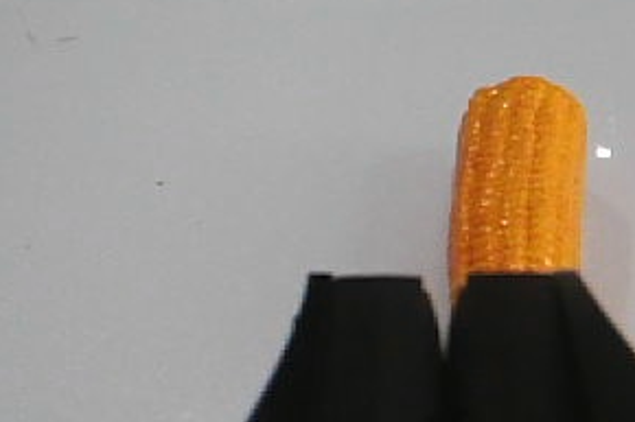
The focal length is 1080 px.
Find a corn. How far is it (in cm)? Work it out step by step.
Position in the image: (517, 186)
Endpoints: (457, 184), (583, 192)
Size in pixels = sqrt((583 - 457)^2 + (192 - 184)^2) = 126 px
Actual size: about 4.1 cm
Distance from the camera = focal length * actual size / size in pixels = 1080 * 4.1 / 126 = 35.1 cm
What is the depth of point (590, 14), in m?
0.527
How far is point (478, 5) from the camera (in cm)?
54.7
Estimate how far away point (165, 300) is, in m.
0.377
